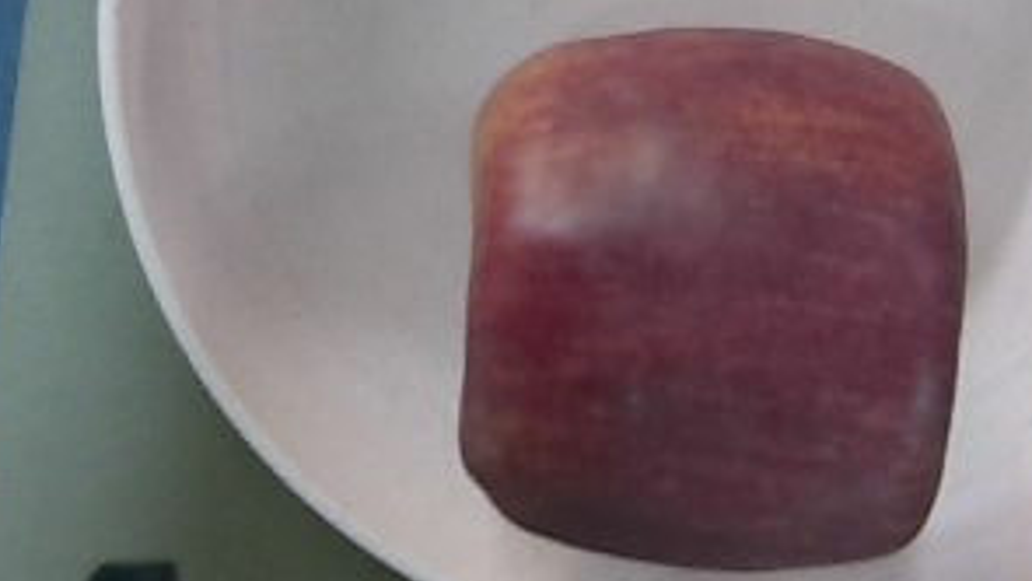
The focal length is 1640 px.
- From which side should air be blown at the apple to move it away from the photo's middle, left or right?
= left
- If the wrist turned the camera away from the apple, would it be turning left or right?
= left
